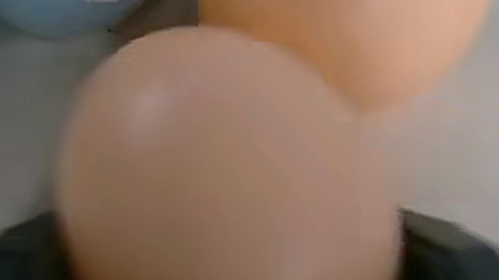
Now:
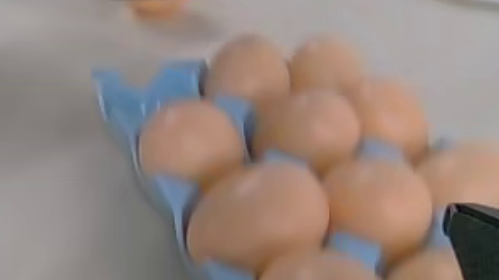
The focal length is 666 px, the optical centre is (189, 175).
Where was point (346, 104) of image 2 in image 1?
out of view
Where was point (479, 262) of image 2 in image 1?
on the gripper
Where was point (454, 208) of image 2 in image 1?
on the gripper
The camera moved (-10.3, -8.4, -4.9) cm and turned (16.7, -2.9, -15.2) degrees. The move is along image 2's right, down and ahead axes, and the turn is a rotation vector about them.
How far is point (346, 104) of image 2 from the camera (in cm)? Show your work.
Same point in image 1: out of view, so can't triangulate
Estimated depth ≈ 28.0 cm
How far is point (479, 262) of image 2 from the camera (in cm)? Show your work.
Same point in image 1: it moves with the camera, so can't triangulate
Estimated depth ≈ 9.4 cm
